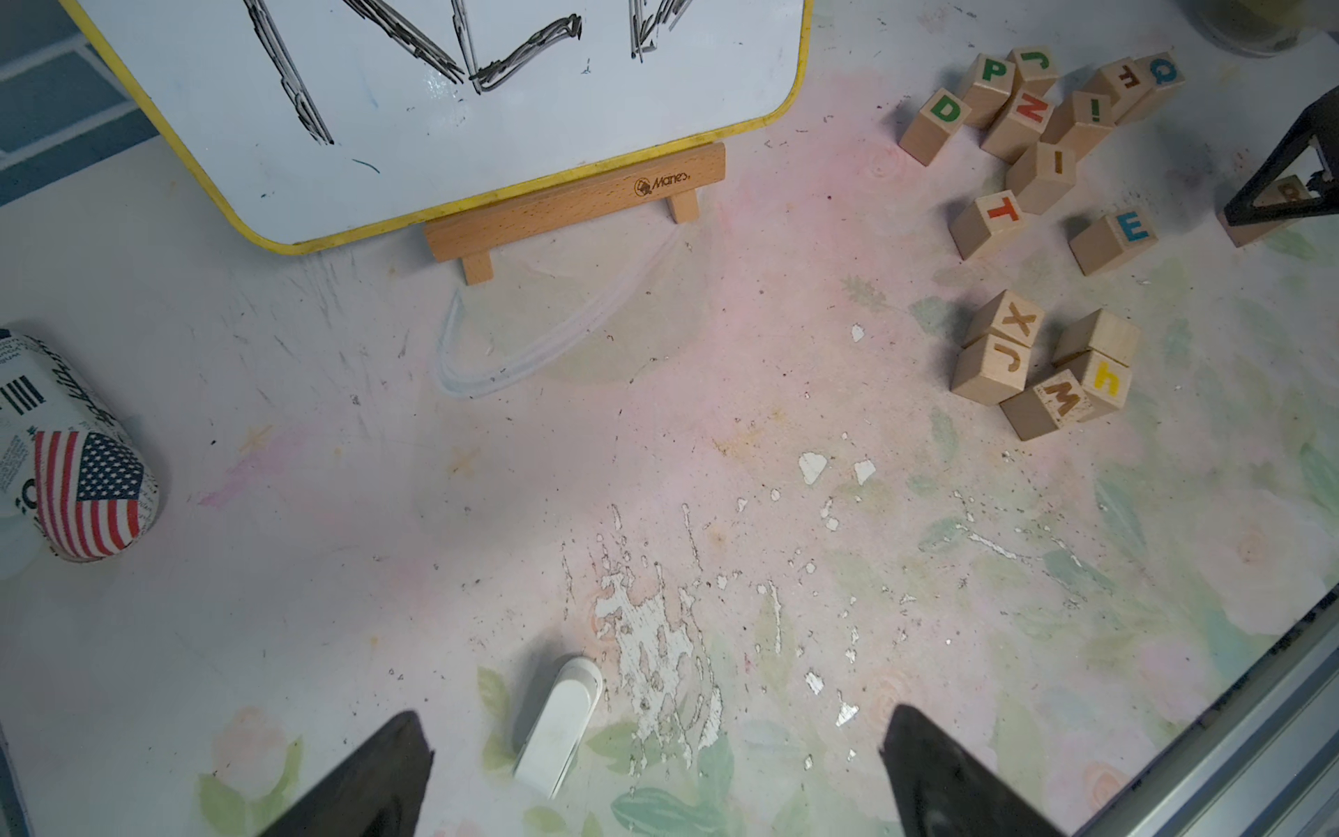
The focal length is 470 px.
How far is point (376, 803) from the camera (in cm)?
7.5
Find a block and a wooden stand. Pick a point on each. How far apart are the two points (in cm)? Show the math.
Block: at (1043, 176), depth ≈ 32.9 cm
Wooden stand: at (467, 234), depth ≈ 27.9 cm
Gap in the image plane ≈ 38.9 cm
Depth gap = 32.9 - 27.9 = 5.0 cm
Total distance = √(gap in the image plane² + depth gap²) = √(38.9² + 5.0²) = 39.2 cm
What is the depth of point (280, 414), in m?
0.31
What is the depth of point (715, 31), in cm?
26.4
